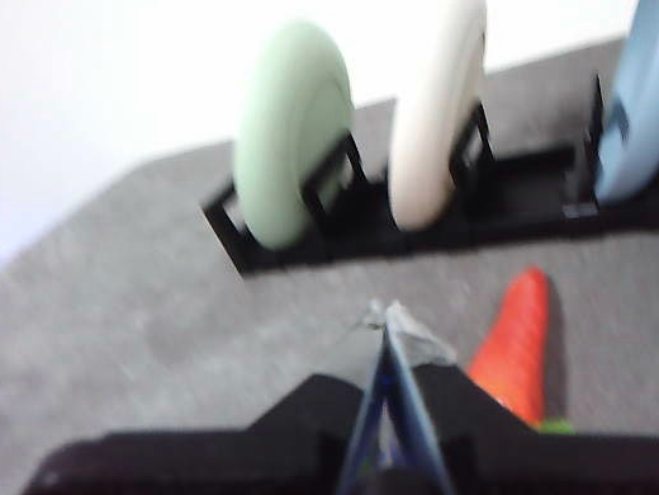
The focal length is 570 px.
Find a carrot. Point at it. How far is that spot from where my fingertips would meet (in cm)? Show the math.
Where the fingertips would meet: at (386, 320), depth: about 13.4 cm
Carrot: at (507, 364), depth: about 28.5 cm
Forward = object depth - fingertip depth = 28.5 - 13.4 = 15.1 cm
Right of the fingertips: about 6.0 cm
Down from the fingertips: about 5.1 cm
Total distance = sqrt(forward^2 + right^2 + down^2) = sqrt(15.1^2 + 6.0^2 + 5.1^2) = 17.0 cm
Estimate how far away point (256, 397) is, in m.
0.388
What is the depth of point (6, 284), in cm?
78.7
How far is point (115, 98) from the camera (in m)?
1.015
